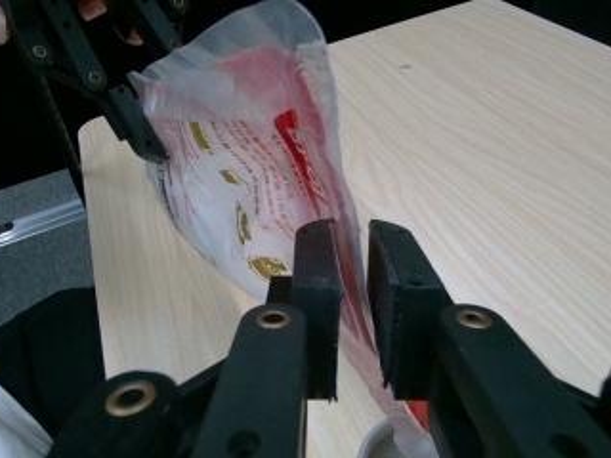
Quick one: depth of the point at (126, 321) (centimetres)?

29.9 centimetres

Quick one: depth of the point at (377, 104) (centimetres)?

44.2 centimetres

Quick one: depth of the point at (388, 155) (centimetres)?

38.5 centimetres

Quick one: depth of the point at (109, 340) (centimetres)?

29.1 centimetres

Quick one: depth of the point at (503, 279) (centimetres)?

28.5 centimetres

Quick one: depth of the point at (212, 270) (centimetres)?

32.0 centimetres

